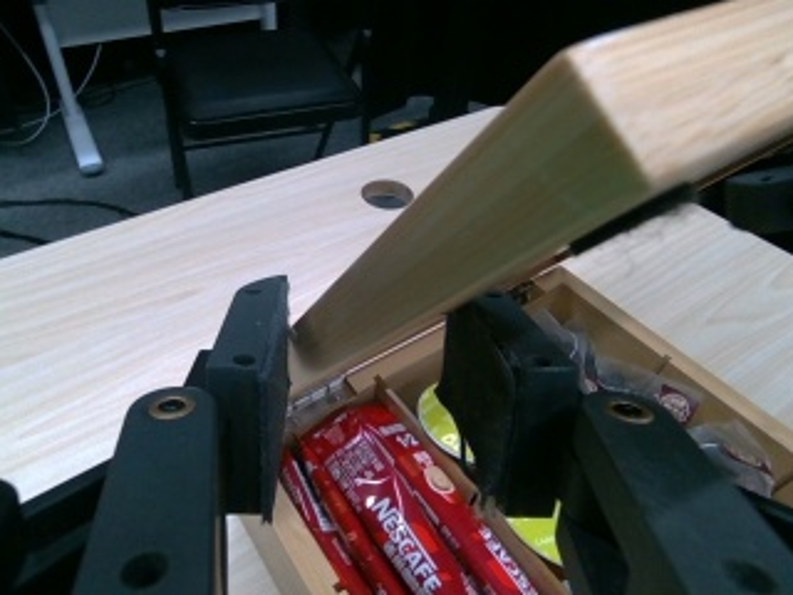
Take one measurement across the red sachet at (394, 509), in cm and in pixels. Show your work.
True span ≈ 2.3 cm
Edge pixels: (367, 529), (413, 495)
Span in the image = sqrt((413 - 367)^2 + (529 - 495)^2) = 57 px
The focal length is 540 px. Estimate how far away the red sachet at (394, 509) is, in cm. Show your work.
Depth = focal length * true span / span in the image = 540 * 2.3 / 57 = 21.8 cm
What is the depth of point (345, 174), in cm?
53.9
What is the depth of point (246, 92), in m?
1.137
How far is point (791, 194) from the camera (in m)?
0.191
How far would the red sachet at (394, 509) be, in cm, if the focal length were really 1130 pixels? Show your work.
Depth = focal length * true span / span in the image = 1130 * 2.3 / 57 = 45.6 cm
